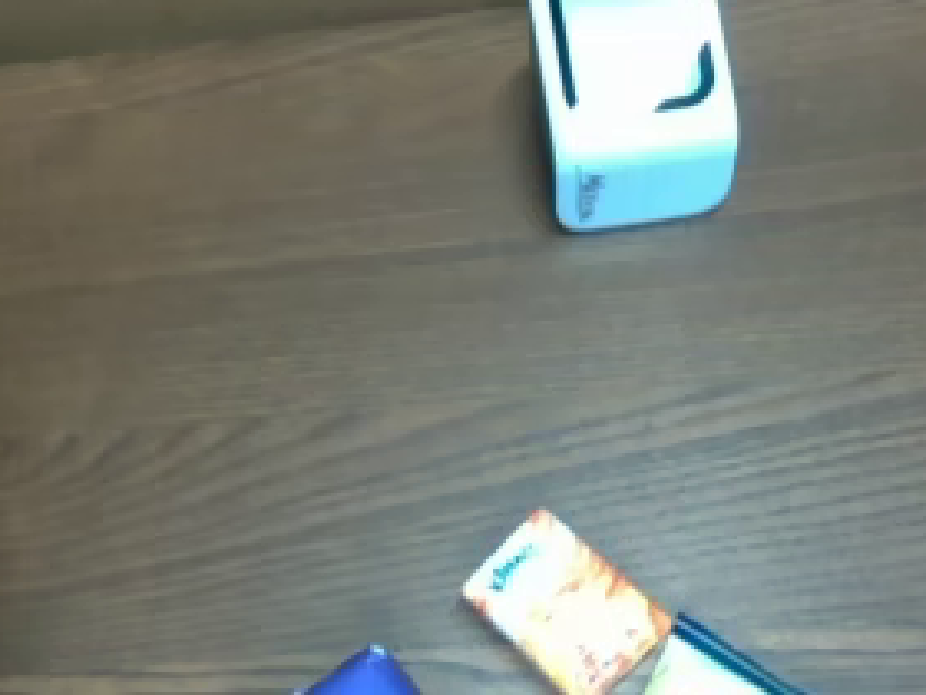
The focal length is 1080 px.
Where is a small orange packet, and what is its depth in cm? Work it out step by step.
Location: (547, 590)
Edge pixels: (504, 546), (630, 668)
Span in pixels = √((630 − 504)² + (668 − 546)²) = 175 px
True span ≈ 7.3 cm
Depth = focal length × true span / span in pixels = 1080 × 7.3 / 175 = 45.1 cm
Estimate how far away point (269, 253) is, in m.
0.583
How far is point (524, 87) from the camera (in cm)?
60.9
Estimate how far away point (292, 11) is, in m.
0.645
